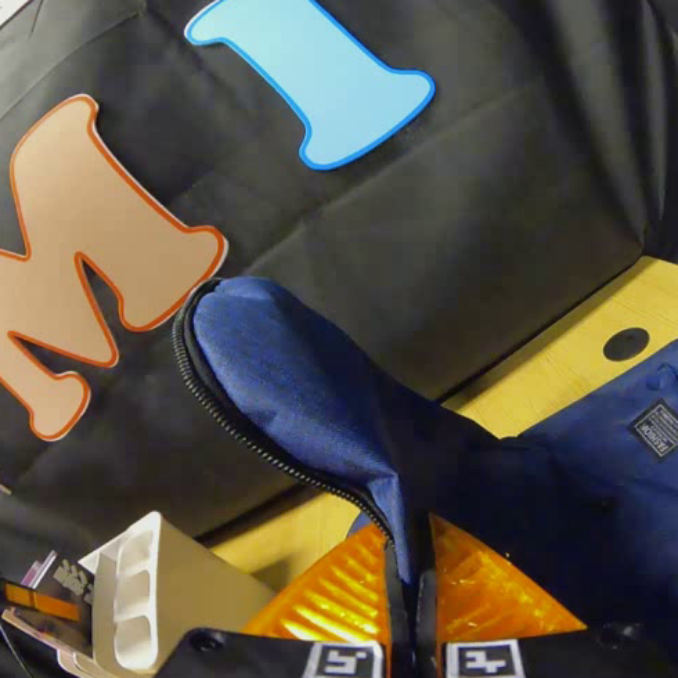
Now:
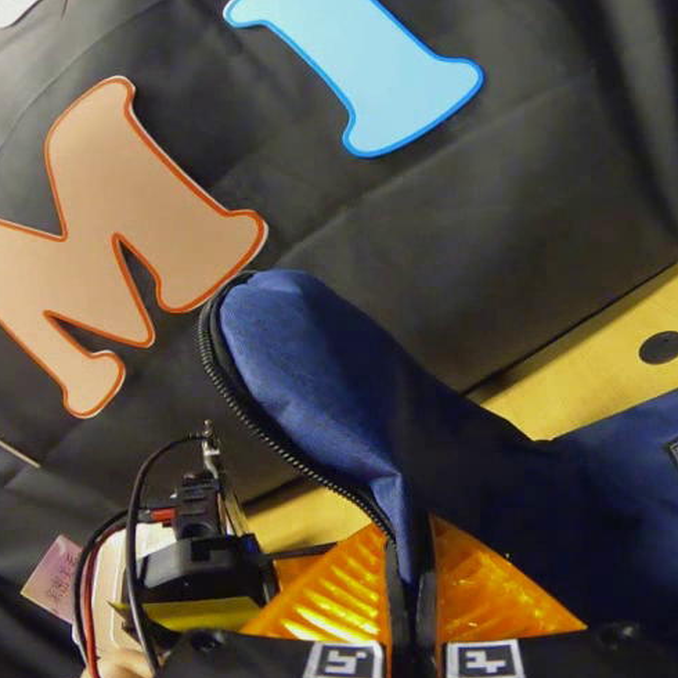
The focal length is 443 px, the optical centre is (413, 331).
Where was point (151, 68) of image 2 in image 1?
[114, 86]
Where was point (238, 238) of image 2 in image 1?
[199, 254]
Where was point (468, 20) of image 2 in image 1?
[420, 32]
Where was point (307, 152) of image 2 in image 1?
[265, 167]
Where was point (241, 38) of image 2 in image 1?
[201, 55]
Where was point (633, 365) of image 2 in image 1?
[597, 364]
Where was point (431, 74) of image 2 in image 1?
[384, 86]
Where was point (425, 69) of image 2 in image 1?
[379, 82]
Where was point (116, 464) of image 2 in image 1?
[88, 489]
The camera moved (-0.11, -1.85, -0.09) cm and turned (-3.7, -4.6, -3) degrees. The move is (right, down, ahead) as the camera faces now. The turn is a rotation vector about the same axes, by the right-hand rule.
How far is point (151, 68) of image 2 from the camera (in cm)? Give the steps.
Match in image 1: (114, 86)
Lens distortion: too large to triangulate
Estimated depth ≈ 32.9 cm
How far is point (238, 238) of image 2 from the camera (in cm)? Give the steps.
Match in image 1: (199, 254)
Lens distortion: too large to triangulate
Estimated depth ≈ 41.9 cm
